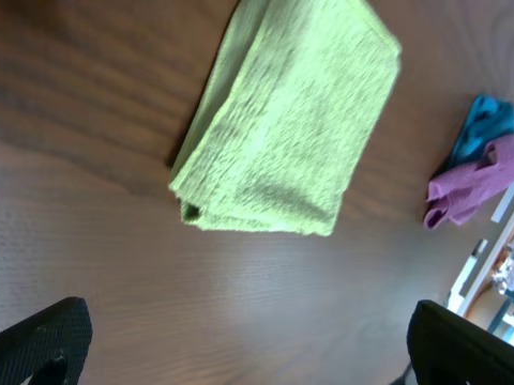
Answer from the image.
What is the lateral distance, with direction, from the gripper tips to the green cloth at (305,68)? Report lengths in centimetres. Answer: Right 3.6 cm
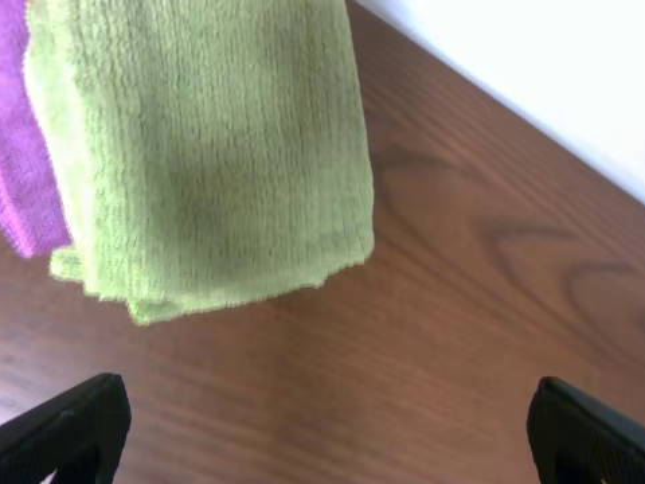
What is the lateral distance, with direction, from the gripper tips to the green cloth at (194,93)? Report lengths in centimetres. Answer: Left 5.4 cm
